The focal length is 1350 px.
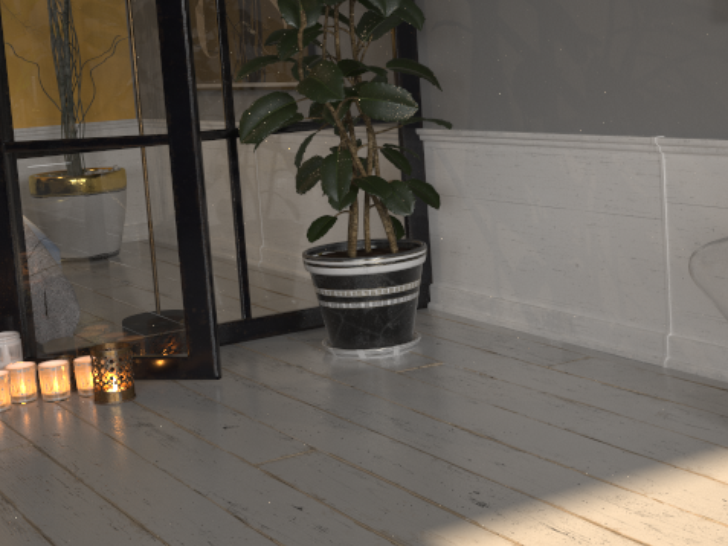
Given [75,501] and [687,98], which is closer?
[75,501]

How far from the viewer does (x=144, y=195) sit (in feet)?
12.0

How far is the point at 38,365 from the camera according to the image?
3625mm

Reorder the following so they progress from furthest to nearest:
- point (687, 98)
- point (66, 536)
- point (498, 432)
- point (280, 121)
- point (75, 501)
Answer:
point (280, 121)
point (687, 98)
point (498, 432)
point (75, 501)
point (66, 536)

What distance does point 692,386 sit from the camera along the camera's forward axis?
3.25 metres

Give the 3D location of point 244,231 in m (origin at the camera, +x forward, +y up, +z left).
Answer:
(4.15, 0.13, 0.36)

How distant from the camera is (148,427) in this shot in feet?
10.8

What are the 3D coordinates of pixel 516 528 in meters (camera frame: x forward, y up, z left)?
(2.41, -0.46, -0.27)

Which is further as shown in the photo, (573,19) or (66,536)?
(573,19)

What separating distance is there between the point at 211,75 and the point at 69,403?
107 centimetres

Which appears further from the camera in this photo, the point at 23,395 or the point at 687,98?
the point at 23,395

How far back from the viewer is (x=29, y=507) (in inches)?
109

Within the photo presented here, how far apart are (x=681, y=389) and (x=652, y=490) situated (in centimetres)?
73

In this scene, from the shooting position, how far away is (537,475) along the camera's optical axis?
2690 mm

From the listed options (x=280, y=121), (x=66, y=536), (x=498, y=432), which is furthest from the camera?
(x=280, y=121)

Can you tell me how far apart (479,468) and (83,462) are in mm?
897

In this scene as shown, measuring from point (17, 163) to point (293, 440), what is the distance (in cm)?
122

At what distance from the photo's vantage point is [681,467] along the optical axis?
2663 mm

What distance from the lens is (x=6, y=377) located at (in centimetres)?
354

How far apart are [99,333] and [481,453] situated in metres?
1.33

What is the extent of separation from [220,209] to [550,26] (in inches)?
44.7

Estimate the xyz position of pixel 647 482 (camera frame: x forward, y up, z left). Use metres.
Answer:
(2.59, -0.41, -0.55)

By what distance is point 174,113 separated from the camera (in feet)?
11.7
